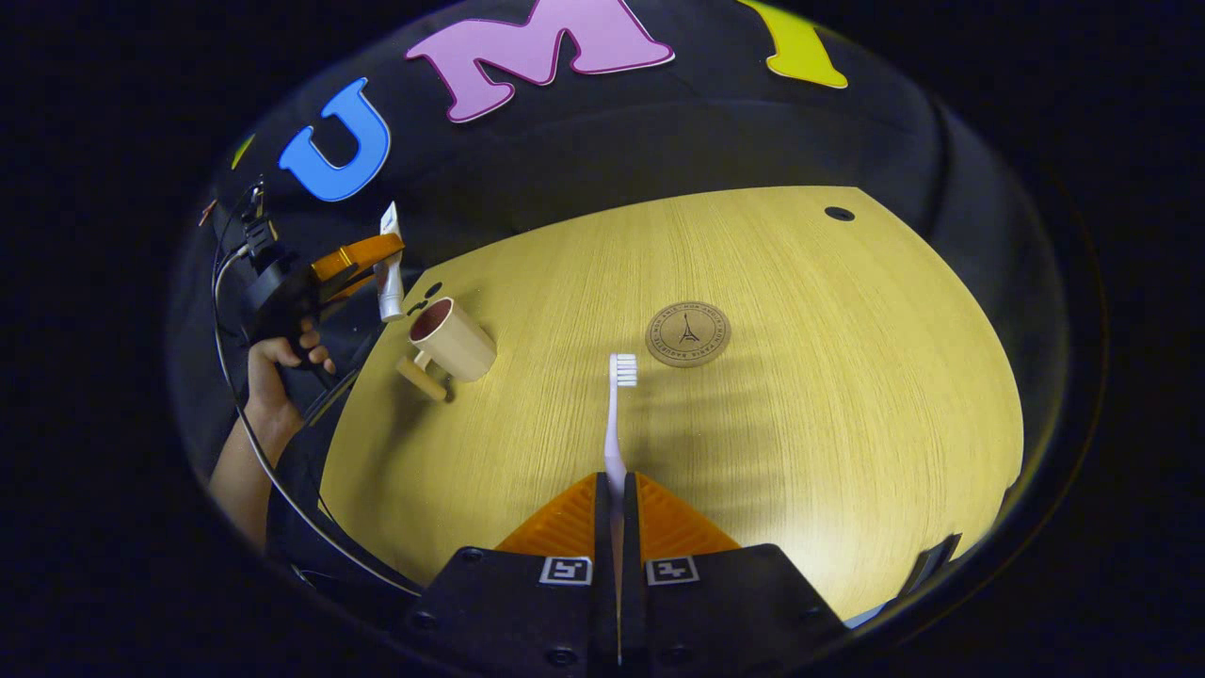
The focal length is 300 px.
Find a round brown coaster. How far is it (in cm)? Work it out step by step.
Location: (688, 332)
Edges: (646, 334), (730, 334)
Apparent size = 730 - 646 = 84 px
Actual size: about 9.4 cm
Distance = focal length * actual size / apparent size = 300 * 9.4 / 84 = 33.6 cm
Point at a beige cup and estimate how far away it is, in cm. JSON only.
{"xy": [449, 337], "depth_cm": 32.7}
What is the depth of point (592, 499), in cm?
11.1
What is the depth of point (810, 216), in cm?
37.5
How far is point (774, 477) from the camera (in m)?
0.200
